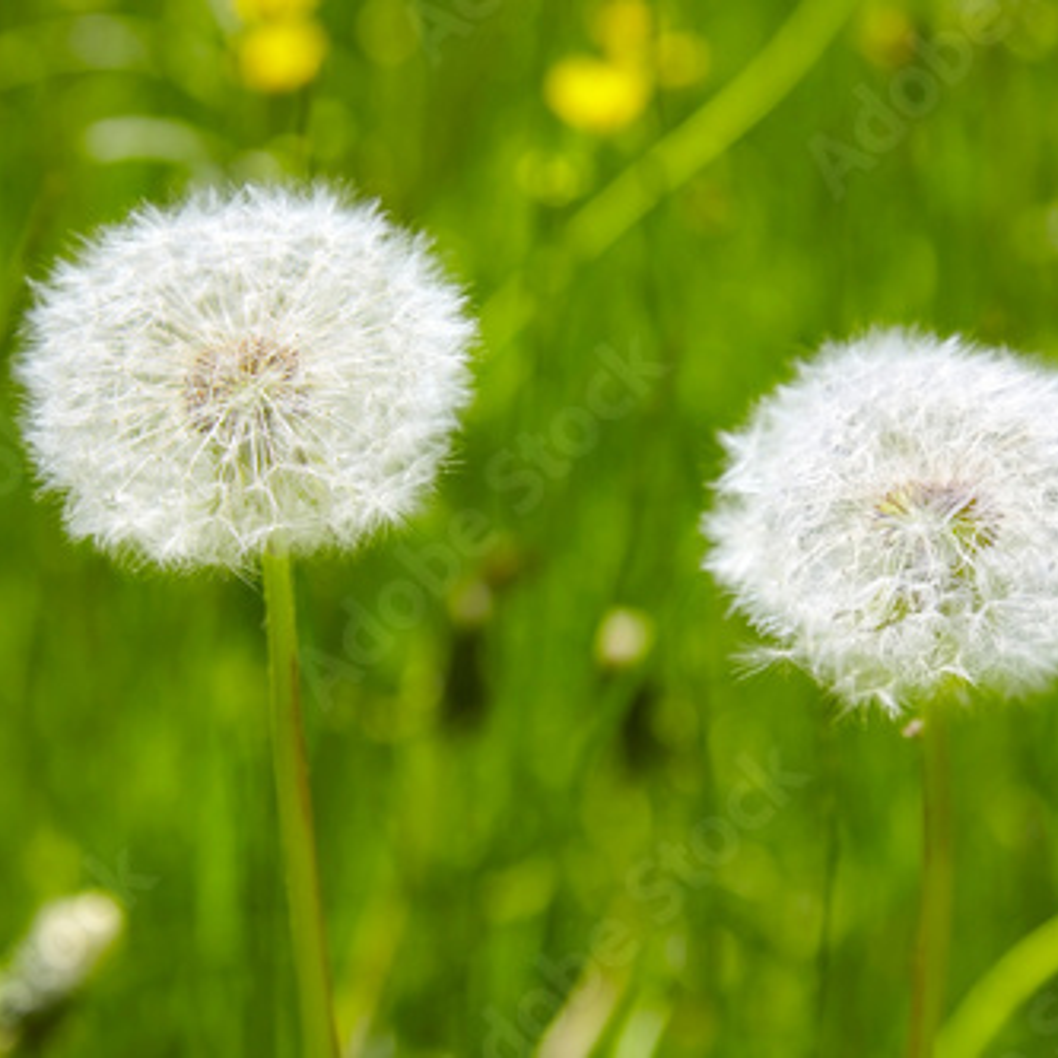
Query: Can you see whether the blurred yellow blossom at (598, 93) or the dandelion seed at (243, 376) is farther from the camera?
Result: In terms of distance to the camera, between the blurred yellow blossom at (598, 93) and the dandelion seed at (243, 376) the larger belongs to the blurred yellow blossom.
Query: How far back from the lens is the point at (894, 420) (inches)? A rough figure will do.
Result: The range from the camera to the point at (894, 420) is 12 in.
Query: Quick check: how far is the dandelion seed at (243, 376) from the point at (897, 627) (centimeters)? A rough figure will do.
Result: The dandelion seed at (243, 376) and the point at (897, 627) sit about 8 cm from each other.
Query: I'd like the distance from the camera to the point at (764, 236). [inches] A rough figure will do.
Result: The point at (764, 236) appears at a camera distance of 24 in.
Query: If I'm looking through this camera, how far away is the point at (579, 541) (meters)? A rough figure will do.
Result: Relative to the camera, the point at (579, 541) sits at a depth of 0.51 m.
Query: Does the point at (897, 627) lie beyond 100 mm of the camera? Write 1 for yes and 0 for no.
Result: 1
